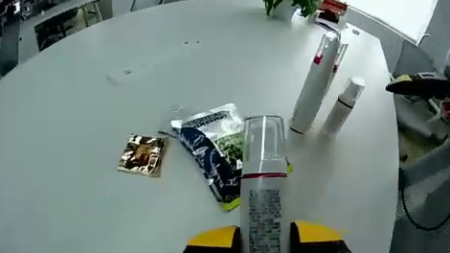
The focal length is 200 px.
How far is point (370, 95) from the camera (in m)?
0.520
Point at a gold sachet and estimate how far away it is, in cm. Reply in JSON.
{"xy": [143, 154], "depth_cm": 25.4}
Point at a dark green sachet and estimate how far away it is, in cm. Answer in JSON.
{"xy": [213, 147], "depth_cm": 28.4}
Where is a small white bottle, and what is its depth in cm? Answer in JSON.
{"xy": [343, 104], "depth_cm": 28.6}
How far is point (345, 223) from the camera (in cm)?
23.8
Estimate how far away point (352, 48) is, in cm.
86.2
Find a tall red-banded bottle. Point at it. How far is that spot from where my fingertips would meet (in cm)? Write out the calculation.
Where the fingertips would meet: pixel (248, 210), depth ≈ 12.4 cm
Tall red-banded bottle: pixel (313, 90), depth ≈ 25.3 cm
Forward = object depth − fingertip depth = 25.3 − 12.4 = 12.9 cm
Right of the fingertips ≈ 8.3 cm
Down from the fingertips ≈ -10.5 cm
Total distance = √(forward² + right² + down²) = √(12.9² + 8.3² + (-10.5)²) = 18.6 cm
